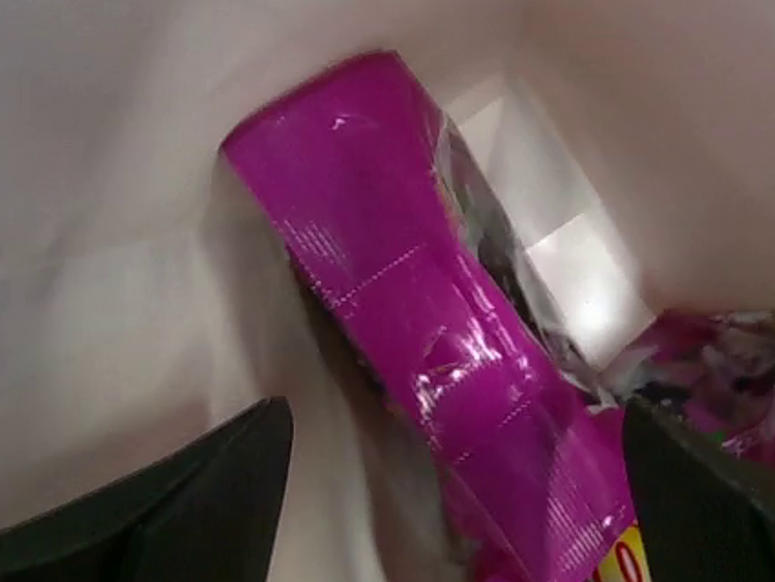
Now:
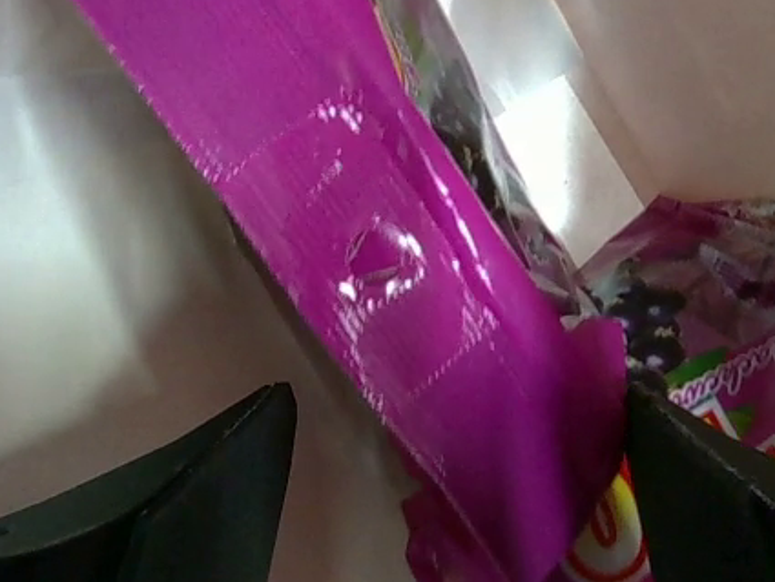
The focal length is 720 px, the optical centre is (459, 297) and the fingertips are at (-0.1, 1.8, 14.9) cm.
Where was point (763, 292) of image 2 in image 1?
[753, 385]
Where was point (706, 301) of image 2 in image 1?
[709, 394]
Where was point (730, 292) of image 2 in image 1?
[727, 386]
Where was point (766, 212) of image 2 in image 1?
[750, 320]
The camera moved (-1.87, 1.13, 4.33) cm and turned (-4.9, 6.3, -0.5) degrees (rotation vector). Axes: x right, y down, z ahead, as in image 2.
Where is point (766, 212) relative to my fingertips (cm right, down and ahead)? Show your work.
Match in image 1: (750, 320)
Lens distortion: small
Without the rotation = (750, 320) rotated by (4.9, -6.3, 0.5) degrees = (662, 261)
Disparity in x = 662 − 766 = -104 px
Pixels from centre = 662 − 459 = 203 px
Depth = (focal length × move right − pixels from centre × move ahead) ÷ disparity = (720 × (-1.87) − 203 × 4.33) ÷ (-104) = (-1346.4 − 878.99) ÷ (-104) = -2225.39 ÷ (-104) = 21.4 cm
Right of the camera = (x − centre x) × depth ÷ focal length = (766 − 459) × 21.4 ÷ 720 = 9.1 cm
Down from the camera = (y − centre y) × depth ÷ focal length = (212 − 297) × 21.4 ÷ 720 = -2.5 cm
Offset = (right, down, depth) − fingertips = (9.1, -2.5, 21.4) − (-0.1, 1.8, 14.9) = (9.2, -4.3, 6.5) cm
Would the fingertips close on that exact spot? no
